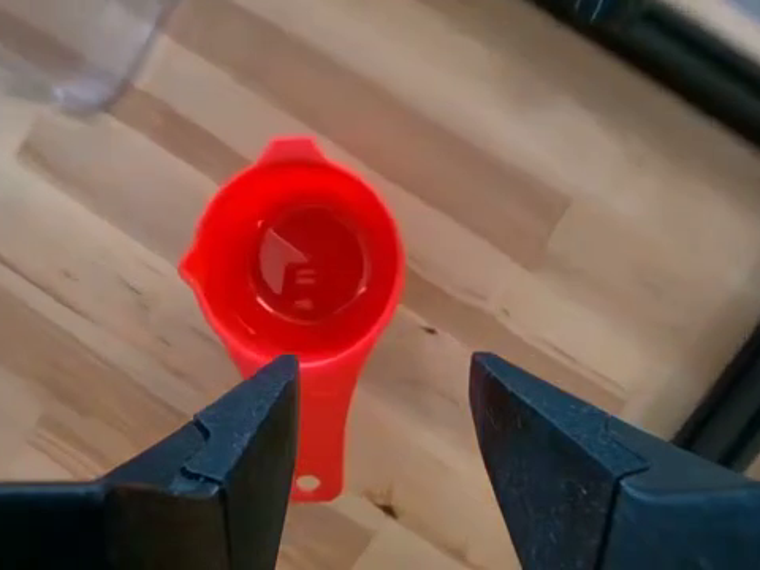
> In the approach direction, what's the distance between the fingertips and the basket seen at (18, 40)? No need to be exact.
167 millimetres.
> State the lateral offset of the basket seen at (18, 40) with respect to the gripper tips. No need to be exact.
Left by 163 millimetres.
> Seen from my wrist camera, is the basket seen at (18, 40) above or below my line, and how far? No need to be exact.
Up by 80 millimetres.
